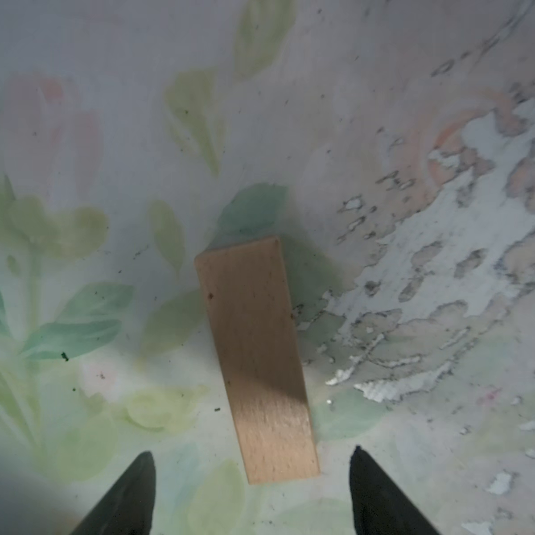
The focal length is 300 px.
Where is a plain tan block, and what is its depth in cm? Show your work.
Pixel: (256, 361)
Edge pixels: (221, 369), (299, 355)
Span in pixels = √((299 - 221)² + (369 - 355)²) = 79 px
Actual span ≈ 2.8 cm
Distance from the camera = focal length × actual span / span in pixels = 300 × 2.8 / 79 = 10.6 cm
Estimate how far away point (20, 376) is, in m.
0.129
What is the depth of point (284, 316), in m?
0.101
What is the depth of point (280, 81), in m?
0.097
